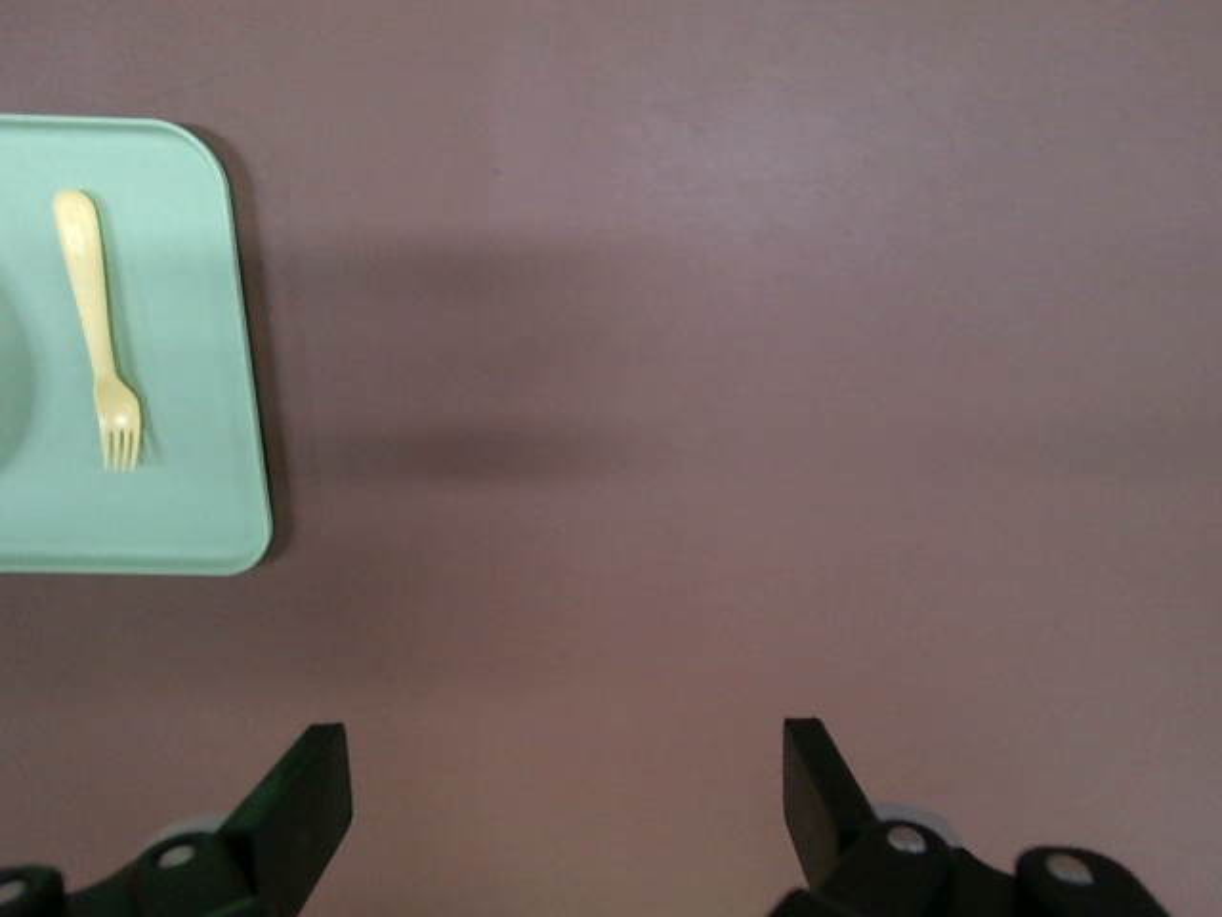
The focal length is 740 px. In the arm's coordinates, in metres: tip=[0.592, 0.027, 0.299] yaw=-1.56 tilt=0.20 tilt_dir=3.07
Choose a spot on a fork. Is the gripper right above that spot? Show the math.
Fork: at (117, 405)
Spot straight below the gripper: (600, 409)
Gap right in the picture ≈ -0.288 m
Gap up in the picture ≈ 0.006 m
Picture right, in the arm's axes = (cos(yaw), sin(yaw)) = (cos(-1.56), sin(-1.56)) = (0.011, -1.000)
Picture up, in the arm's axes = (-sin(yaw), cos(yaw)) = (1.000, 0.011)
Move = gap right × picture right + gap up × picture up = -0.288 × (0.011, -1.000) + 0.006 × (1.000, 0.011) = (0.003, 0.288) m
Goal = tip + move = (0.592, 0.027) + (0.003, 0.288) = (0.595, 0.315) m
Distance to move = √(0.003² + 0.288²) = 0.288 m
Lined up (within 0.02 m)? 0.288 ≥ 0.02, so no
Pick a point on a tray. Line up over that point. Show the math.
Tray: at (184, 514)
Spot straight below the gripper: (600, 409)
Gap right in the picture ≈ -0.264 m
Gap up in the picture ≈ -0.066 m
Picture right, in the arm's axes = (cos(yaw), sin(yaw)) = (cos(-1.56), sin(-1.56)) = (0.011, -1.000)
Picture up, in the arm's axes = (-sin(yaw), cos(yaw)) = (1.000, 0.011)
Move = gap right × picture right + gap up × picture up = -0.264 × (0.011, -1.000) + (-0.066) × (1.000, 0.011) = (-0.069, 0.263) m
Goal = tip + move = (0.592, 0.027) + (-0.069, 0.263) = (0.523, 0.290) m
Distance to move = √((-0.069)² + 0.263²) = 0.272 m
Lined up before moving (within 0.02 m)? 0.272 ≥ 0.02, so no
